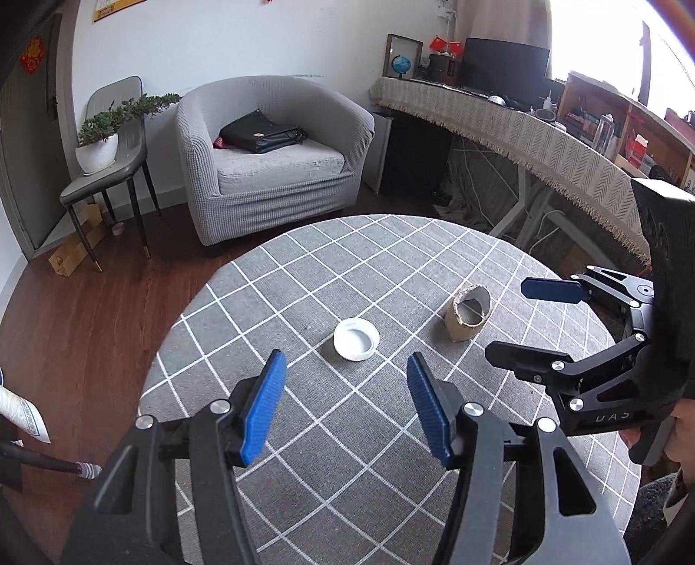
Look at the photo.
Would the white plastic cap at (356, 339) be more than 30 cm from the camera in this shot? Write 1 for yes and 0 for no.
0

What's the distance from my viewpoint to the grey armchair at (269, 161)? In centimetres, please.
82.2

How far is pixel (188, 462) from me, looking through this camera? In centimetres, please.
11.1

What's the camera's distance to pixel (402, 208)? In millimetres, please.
1430

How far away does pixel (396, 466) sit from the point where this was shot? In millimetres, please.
129

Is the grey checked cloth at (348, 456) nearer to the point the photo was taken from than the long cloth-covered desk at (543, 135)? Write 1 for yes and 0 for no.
1

